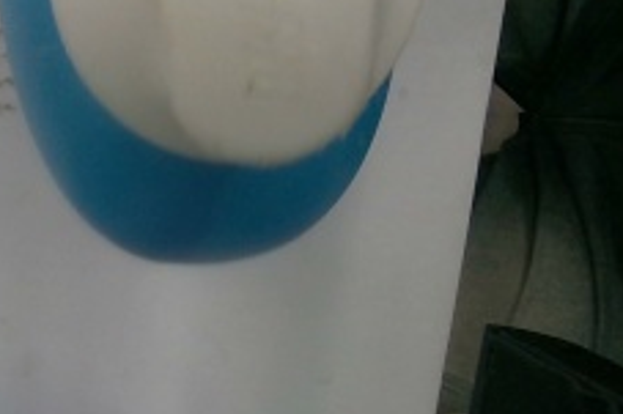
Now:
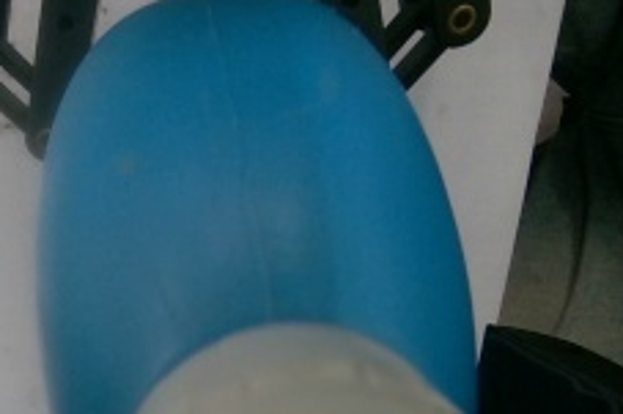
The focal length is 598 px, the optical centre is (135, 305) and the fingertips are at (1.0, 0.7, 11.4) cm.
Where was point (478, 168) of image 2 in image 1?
[434, 145]
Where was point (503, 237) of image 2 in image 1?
[457, 218]
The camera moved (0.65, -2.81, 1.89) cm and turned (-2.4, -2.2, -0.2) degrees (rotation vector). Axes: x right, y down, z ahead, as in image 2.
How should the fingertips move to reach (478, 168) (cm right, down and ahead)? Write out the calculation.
Same point in image 1: (434, 145)
Lens distortion: small
With the camera's turn undone = (434, 145) rotated by (2.4, 2.2, 0.2) degrees = (468, 115)
Parallax in y = 115 - 168 = -53 px
Pixels from centre = 115 - 305 = -190 px
Depth = (focal length * move down - pixels from centre * move ahead) / parallax = (598 * (-2.81) - (-190) * 1.89) / (-53) = (-1680.38 - (-359.1)) / (-53) = -1321.28 / (-53) = 24.9 cm
Right of the camera: about 14.5 cm
Down from the camera: about -5.7 cm
Offset = (right, down, depth) - fingertips = (14.5, -5.7, 24.9) - (1.0, 0.7, 11.4) = (13.5, -6.4, 13.5) cm
Is that point where the fingertips would close? no
